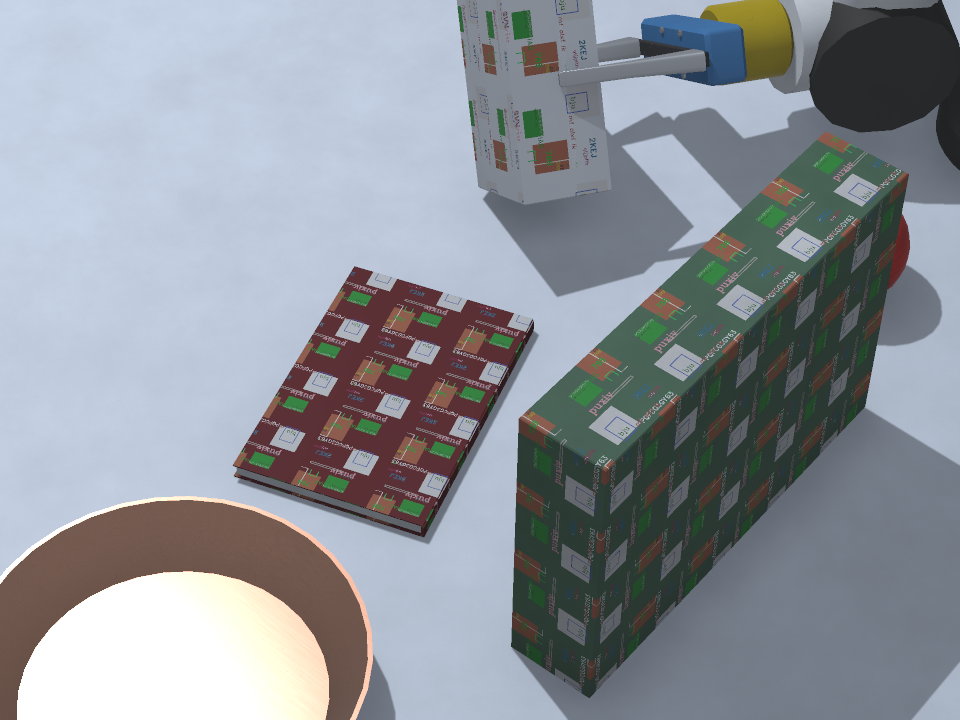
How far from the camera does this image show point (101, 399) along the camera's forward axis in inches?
64.72

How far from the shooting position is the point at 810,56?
1.735 m

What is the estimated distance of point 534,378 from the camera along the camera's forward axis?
1661 mm

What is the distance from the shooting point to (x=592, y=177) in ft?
5.552

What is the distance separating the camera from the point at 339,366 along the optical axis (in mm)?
1651

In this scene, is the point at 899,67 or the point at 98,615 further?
the point at 899,67

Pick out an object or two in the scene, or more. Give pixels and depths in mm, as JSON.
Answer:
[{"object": "book", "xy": [385, 401], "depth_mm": 1630}]

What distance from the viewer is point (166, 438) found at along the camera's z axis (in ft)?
5.320

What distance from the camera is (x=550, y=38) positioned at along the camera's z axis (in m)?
1.664

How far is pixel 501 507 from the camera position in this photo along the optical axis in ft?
5.201

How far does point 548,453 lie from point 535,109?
1.259ft

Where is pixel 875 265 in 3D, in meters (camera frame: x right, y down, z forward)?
(0.243, -0.058, 1.522)

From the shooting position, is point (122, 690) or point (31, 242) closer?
point (122, 690)

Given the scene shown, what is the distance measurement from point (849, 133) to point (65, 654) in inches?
27.91

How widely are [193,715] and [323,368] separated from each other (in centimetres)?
28.1

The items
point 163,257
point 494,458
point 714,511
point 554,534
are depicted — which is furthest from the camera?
point 163,257

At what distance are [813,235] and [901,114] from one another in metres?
0.357

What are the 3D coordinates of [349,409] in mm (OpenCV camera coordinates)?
(-86, 32, 1625)
